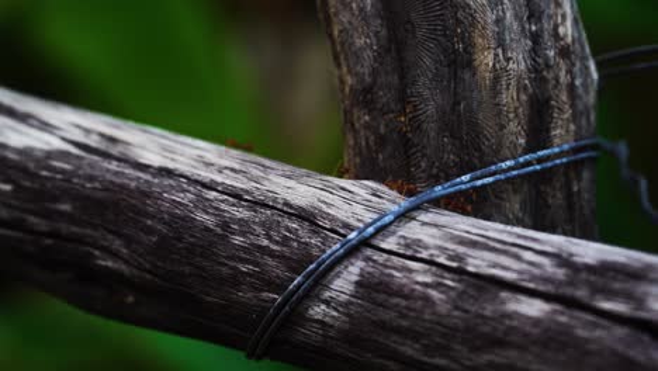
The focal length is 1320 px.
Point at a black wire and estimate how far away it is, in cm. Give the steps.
Position in the image: (385, 221)
Endpoints: (248, 347), (599, 139)
Apparent span = √((599 - 248)² + (347 - 139)²) = 408 px
Real span ≈ 12.5 cm
Distance = focal length · real span / apparent span = 1320 · 12.5 / 408 = 40.4 cm
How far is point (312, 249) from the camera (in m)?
0.410
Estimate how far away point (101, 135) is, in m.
0.507
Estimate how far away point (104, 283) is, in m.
0.478
